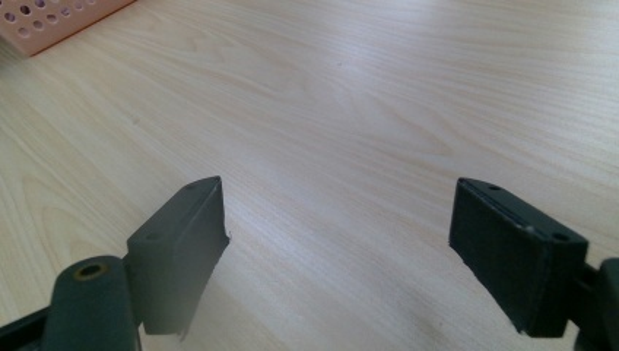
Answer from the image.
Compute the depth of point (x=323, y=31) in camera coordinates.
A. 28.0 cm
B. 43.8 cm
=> A
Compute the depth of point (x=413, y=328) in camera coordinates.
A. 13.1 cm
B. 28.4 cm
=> A
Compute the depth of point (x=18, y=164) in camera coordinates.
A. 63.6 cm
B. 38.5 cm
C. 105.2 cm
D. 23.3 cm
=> D
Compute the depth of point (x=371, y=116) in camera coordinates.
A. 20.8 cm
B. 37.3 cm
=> A
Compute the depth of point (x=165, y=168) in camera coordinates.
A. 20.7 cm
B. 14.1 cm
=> A
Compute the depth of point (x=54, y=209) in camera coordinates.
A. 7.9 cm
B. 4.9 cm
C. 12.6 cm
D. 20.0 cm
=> D
